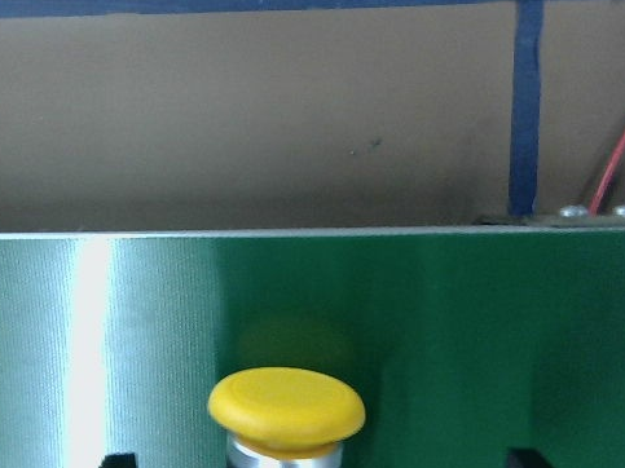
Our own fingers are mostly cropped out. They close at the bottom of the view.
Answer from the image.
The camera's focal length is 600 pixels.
Q: What's the offset between my fingertips and the yellow-capped button, per axis of my own frame?
A: left: 0.3 in, then up: 0.7 in, then back: 0.3 in
